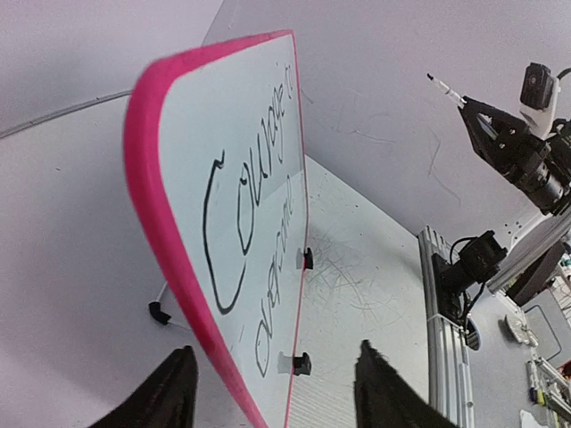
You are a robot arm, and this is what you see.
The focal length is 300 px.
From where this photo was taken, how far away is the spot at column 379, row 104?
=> About 632 mm.
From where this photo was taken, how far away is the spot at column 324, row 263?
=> About 458 mm.
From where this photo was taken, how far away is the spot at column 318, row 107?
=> About 682 mm.
